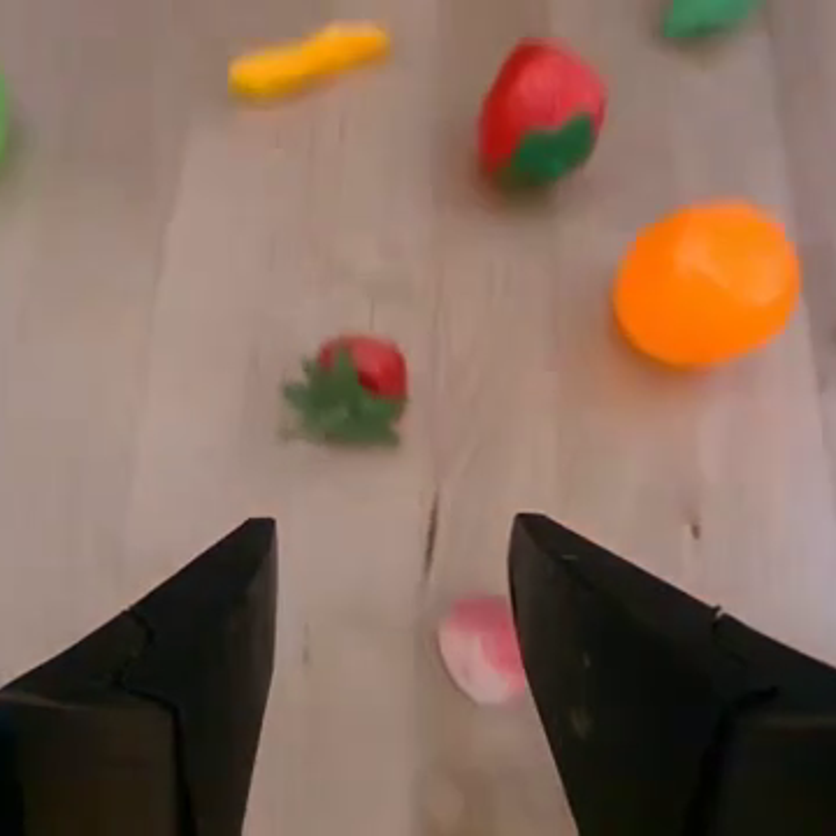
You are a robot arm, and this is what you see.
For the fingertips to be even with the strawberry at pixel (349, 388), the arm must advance 5 inches.
